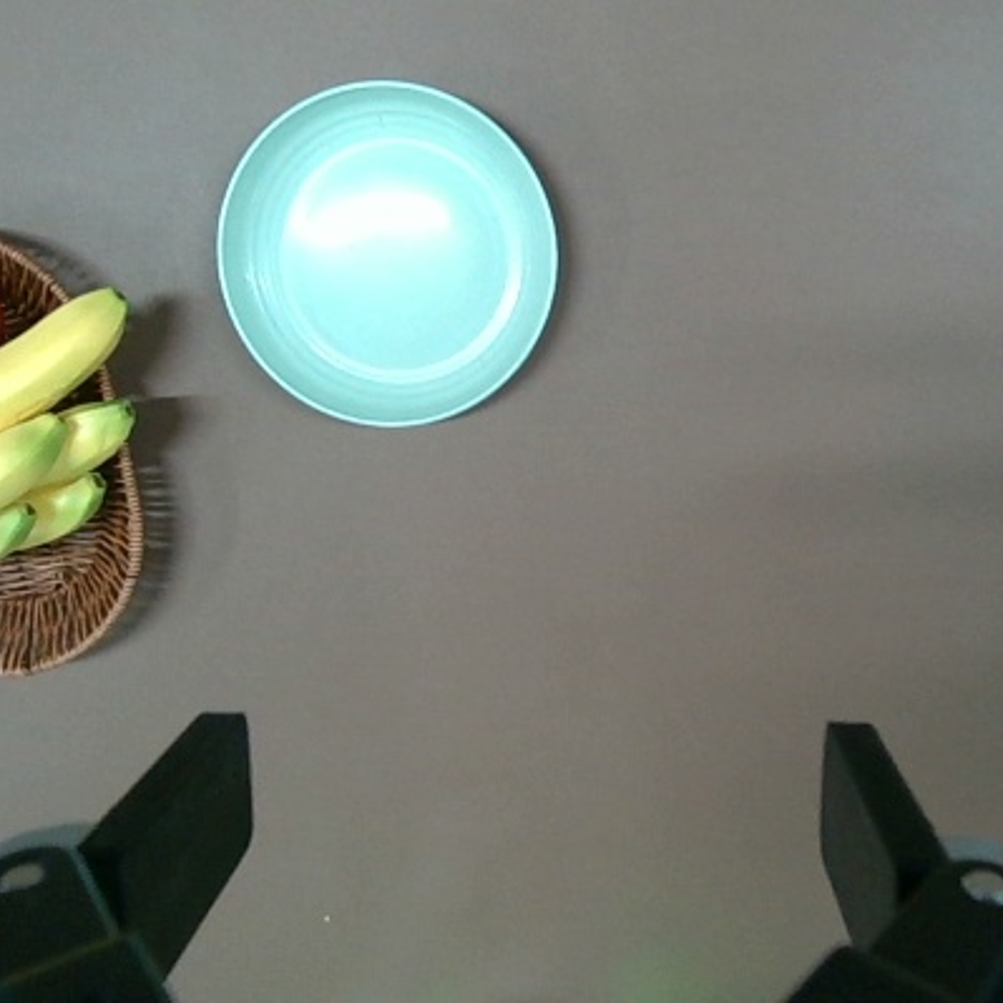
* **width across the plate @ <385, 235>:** 20 centimeters.
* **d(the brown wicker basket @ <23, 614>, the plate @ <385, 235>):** 34 centimeters.
